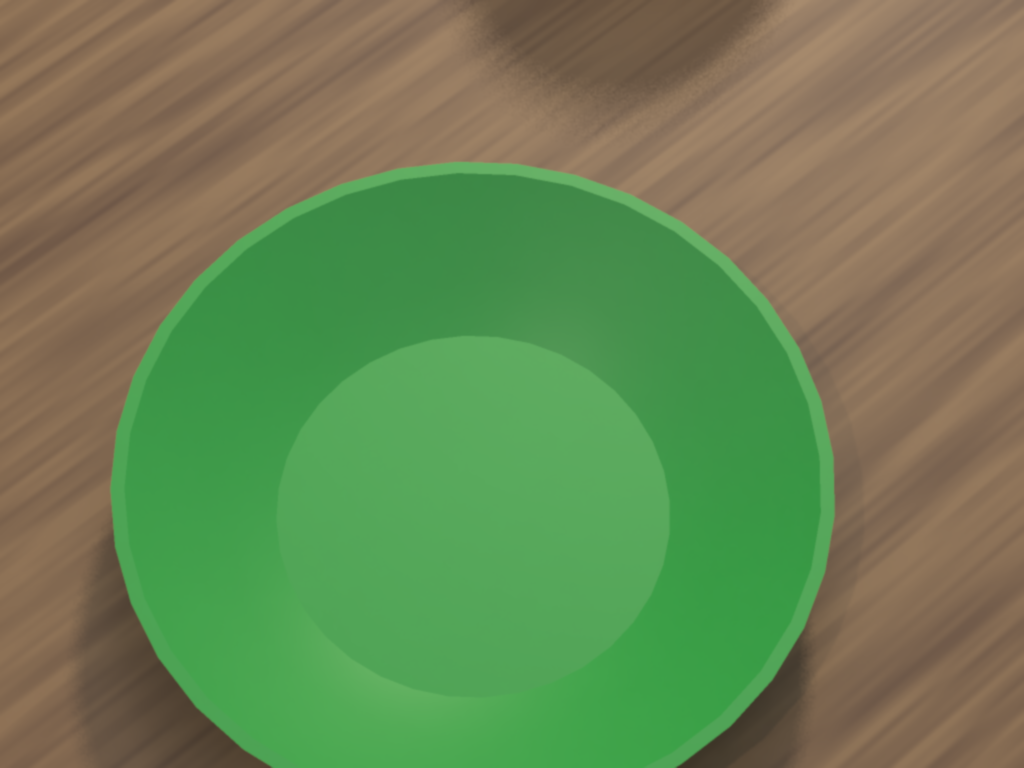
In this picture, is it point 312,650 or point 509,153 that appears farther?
point 509,153

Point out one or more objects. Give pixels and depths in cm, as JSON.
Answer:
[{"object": "plate", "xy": [472, 480], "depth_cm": 59.4}]

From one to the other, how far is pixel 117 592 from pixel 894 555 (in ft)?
0.570

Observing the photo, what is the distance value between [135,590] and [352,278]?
9.3 cm

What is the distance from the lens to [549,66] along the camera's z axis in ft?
2.126

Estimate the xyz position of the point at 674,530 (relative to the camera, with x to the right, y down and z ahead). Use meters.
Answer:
(0.036, 0.033, 0.589)

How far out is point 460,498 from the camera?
0.592 meters

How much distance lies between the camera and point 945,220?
63.1 centimetres

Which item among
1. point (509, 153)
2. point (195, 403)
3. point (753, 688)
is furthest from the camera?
point (509, 153)

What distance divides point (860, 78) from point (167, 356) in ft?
0.613

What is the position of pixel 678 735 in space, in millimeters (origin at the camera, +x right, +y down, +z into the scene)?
(35, 73, 549)

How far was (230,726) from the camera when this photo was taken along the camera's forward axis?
54.6cm

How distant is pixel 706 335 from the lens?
23.50 inches

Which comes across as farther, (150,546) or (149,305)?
(149,305)

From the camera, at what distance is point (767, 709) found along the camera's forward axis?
1.888 ft

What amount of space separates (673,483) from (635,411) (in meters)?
0.020

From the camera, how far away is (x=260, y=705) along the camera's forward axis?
55.4cm

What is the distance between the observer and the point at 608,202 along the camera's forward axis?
60.3 cm
